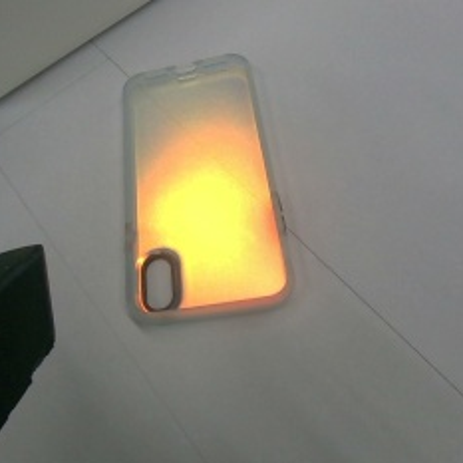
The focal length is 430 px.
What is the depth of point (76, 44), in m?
0.271
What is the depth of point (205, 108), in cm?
24.3
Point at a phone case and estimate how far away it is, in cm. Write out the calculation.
Location: (205, 225)
Edge pixels: (127, 193), (268, 181)
Size in pixels = √((268 − 127)² + (193 − 181)²) = 142 px
Real size ≈ 7.3 cm
Depth = focal length × real size ÷ size in pixels = 430 × 7.3 ÷ 142 = 22.1 cm
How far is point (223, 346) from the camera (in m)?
0.187
